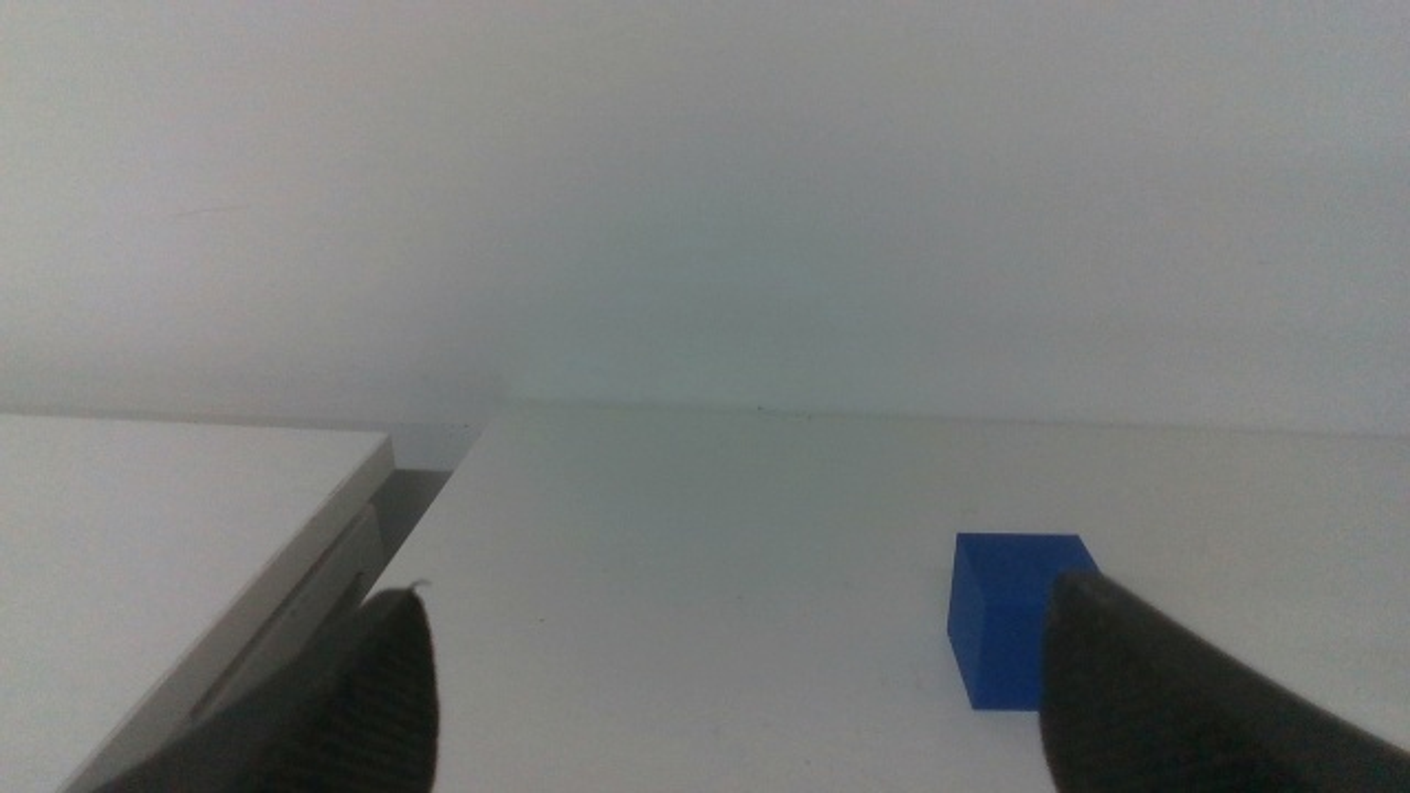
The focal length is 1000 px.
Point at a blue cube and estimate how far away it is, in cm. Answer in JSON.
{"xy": [1010, 565], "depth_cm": 40.2}
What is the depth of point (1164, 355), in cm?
61.6
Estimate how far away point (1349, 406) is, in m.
0.619
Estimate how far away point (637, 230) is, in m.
0.612
